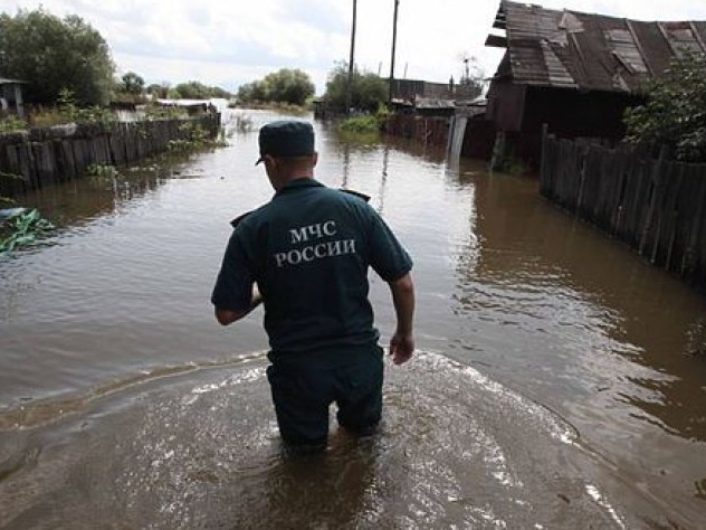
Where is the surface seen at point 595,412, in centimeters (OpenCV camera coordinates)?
(162, 98, 411)

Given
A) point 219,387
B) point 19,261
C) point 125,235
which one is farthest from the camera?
point 125,235

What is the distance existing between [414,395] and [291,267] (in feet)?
5.97

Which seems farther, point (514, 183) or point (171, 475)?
point (514, 183)

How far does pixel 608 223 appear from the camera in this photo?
9.40 meters

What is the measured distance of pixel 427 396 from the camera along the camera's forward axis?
403cm

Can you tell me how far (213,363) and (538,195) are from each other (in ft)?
35.1

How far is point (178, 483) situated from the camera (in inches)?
120

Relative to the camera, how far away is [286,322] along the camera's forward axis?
269cm

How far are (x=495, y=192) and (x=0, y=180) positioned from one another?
33.2ft

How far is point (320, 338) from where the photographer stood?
2.68 meters

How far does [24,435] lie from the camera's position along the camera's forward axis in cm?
351

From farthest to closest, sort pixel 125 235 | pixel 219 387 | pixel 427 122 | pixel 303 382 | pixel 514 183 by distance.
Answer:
pixel 427 122 > pixel 514 183 > pixel 125 235 > pixel 219 387 > pixel 303 382

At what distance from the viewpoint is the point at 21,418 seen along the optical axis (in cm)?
371

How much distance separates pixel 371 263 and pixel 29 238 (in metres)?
6.67

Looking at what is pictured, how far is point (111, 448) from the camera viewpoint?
336 centimetres

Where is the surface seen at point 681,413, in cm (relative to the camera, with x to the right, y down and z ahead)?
(220, 99, 413)

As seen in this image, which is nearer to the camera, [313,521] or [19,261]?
[313,521]

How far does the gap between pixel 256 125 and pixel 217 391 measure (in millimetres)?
38698

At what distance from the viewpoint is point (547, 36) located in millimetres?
17838

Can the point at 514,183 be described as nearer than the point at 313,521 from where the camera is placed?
No

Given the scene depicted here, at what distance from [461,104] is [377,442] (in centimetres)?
3599

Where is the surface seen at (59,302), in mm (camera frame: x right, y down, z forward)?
(-2761, 351, 5759)
